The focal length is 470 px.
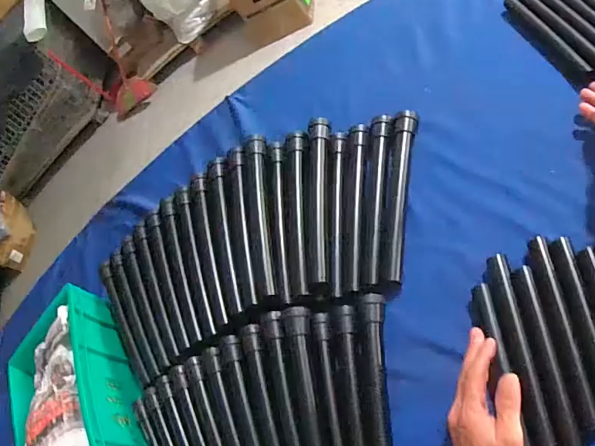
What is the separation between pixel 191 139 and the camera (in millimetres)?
928

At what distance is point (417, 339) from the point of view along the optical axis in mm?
502

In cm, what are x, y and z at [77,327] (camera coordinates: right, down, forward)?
(-35.3, 14.3, 66.1)

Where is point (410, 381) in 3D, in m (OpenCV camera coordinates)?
(0.118, 0.173, 0.485)

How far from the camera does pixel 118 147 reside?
6.693 ft

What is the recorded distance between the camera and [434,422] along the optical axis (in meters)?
0.45

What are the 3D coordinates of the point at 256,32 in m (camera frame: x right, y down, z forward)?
(-0.249, -0.885, 2.132)

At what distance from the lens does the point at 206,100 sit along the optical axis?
2075 mm

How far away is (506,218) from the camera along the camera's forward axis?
0.51 m

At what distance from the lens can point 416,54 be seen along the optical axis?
0.69 meters

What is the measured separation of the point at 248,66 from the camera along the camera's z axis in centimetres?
212.8

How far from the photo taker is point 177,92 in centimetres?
227.8
